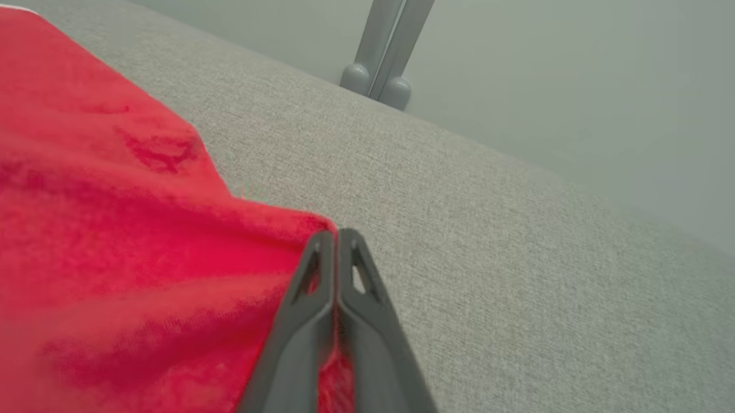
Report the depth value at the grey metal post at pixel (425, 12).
roughly 53 centimetres
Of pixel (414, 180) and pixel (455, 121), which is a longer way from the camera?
pixel (455, 121)
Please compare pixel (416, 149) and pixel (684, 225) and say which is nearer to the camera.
pixel (416, 149)
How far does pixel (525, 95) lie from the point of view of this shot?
roughly 57 centimetres
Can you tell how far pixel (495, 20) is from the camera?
roughly 52 centimetres
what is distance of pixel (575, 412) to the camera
roughly 19 centimetres
